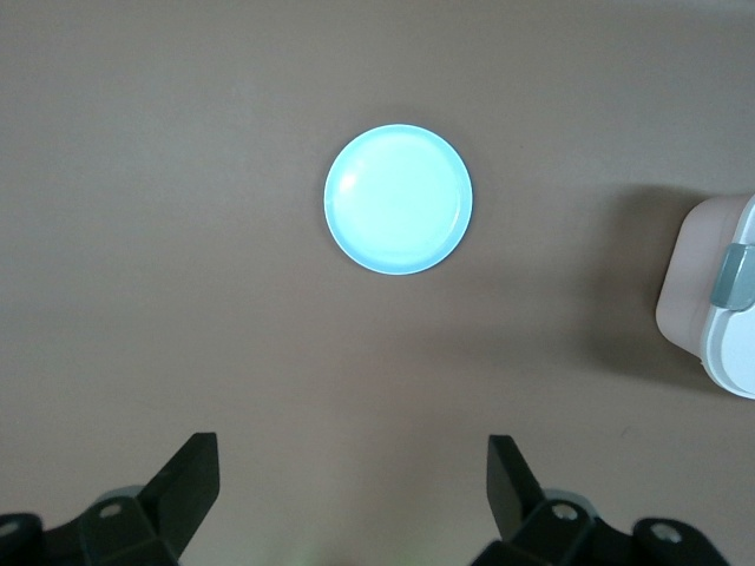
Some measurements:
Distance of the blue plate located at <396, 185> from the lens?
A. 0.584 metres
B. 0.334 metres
A. 0.584 metres
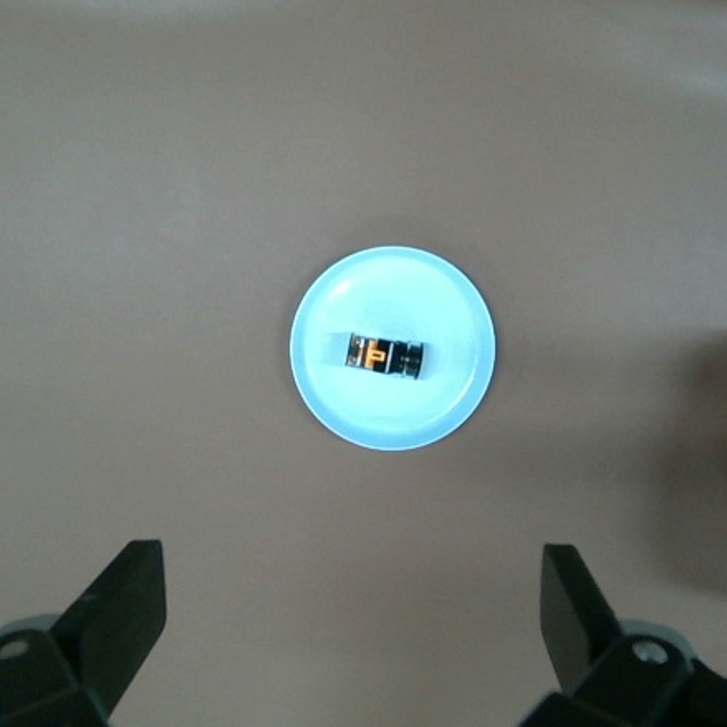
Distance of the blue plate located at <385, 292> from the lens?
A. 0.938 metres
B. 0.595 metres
B. 0.595 metres
